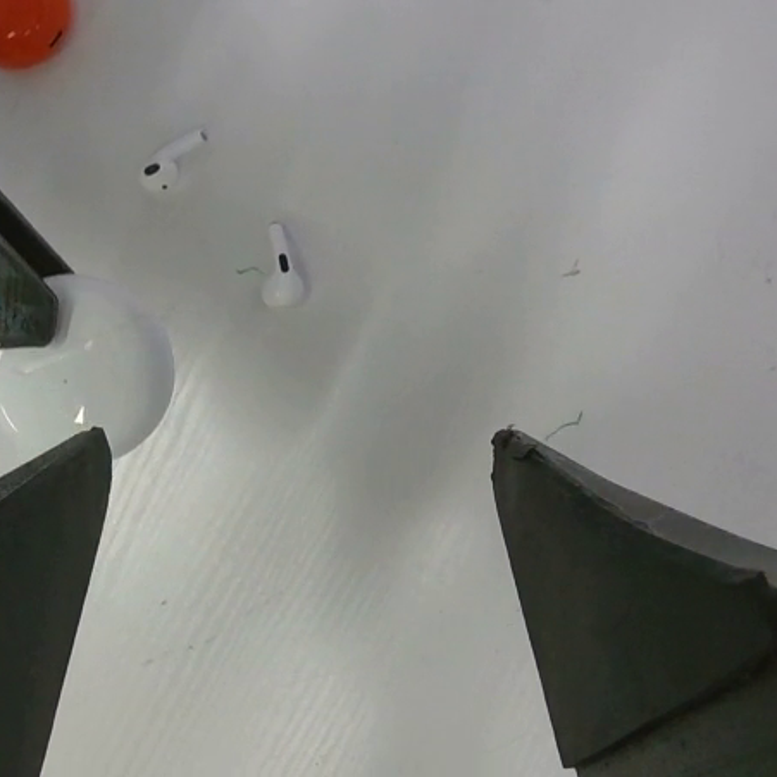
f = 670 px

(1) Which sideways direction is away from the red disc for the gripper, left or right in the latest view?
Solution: right
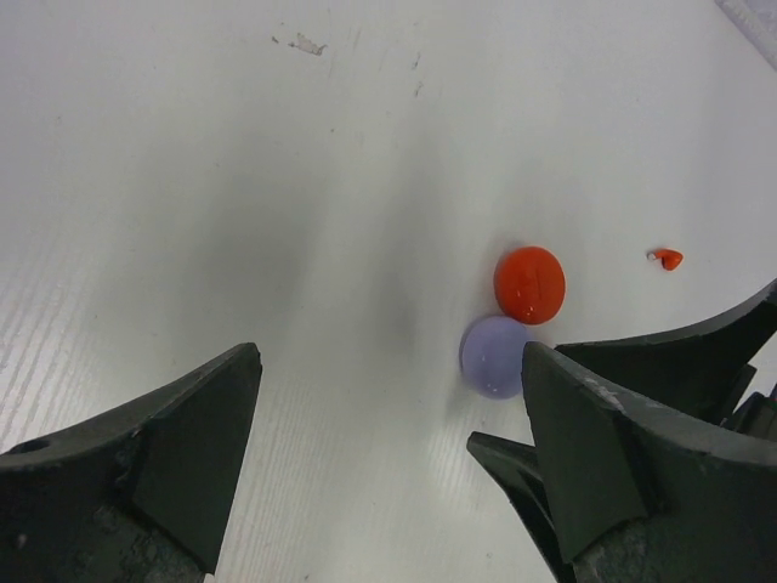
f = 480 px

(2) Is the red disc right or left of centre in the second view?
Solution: right
